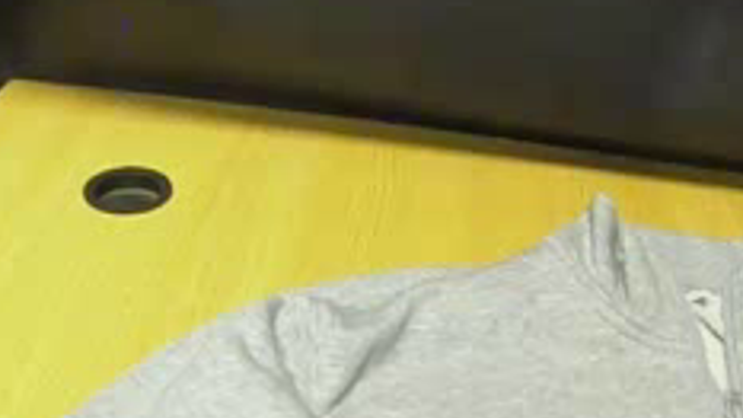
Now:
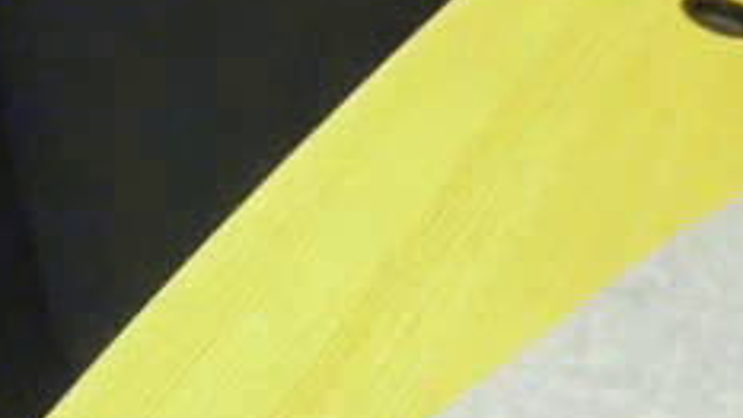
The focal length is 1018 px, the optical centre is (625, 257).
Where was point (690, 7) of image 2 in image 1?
[93, 189]
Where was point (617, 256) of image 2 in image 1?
out of view
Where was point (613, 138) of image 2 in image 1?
out of view
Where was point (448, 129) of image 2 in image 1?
out of view
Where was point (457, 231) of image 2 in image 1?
out of view
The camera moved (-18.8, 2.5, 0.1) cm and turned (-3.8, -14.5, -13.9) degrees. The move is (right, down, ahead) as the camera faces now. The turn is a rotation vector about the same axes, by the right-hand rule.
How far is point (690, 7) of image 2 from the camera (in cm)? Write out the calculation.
In image 1: (93, 189)
Lens distortion: too large to triangulate
Estimated depth ~ 59.3 cm
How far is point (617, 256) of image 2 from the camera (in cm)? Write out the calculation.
In image 1: out of view, so can't triangulate
Estimated depth ~ 39.8 cm
